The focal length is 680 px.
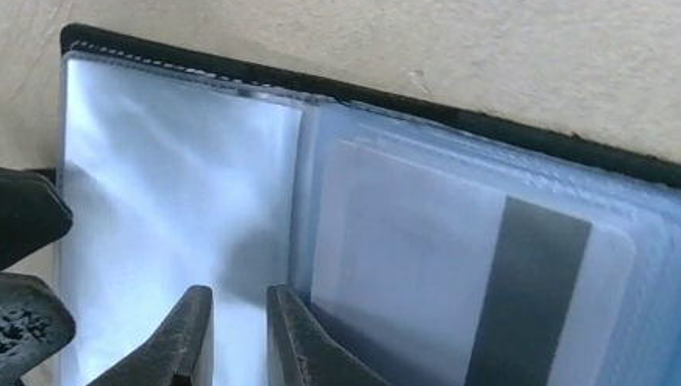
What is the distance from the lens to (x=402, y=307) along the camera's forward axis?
126mm

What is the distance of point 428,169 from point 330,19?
3.5cm

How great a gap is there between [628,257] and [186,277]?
0.095 m

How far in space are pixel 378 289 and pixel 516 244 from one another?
0.028 meters

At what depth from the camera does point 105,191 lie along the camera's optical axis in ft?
0.537

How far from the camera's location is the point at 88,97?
0.161 m

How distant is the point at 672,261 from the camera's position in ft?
0.337

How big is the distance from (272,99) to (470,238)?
4.8 cm

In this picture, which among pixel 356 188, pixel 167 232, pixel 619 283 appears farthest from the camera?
pixel 167 232

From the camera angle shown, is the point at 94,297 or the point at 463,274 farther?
the point at 94,297

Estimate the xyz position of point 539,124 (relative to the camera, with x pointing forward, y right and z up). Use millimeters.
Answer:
(115, 31, 11)

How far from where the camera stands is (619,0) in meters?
0.105

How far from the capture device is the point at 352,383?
90mm

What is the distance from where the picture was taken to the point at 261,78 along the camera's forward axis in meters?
0.141

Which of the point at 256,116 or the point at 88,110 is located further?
the point at 88,110

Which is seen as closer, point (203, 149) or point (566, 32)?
point (566, 32)

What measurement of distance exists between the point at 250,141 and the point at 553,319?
6.7cm

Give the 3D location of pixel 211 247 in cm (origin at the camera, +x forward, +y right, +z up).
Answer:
(15.2, -2.9, -1.2)

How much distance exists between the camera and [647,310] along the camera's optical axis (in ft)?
0.345

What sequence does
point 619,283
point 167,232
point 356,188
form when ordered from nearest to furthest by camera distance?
point 619,283, point 356,188, point 167,232

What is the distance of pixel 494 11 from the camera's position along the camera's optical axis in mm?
114

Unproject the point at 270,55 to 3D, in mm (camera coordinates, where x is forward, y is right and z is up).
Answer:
(139, -14, 28)
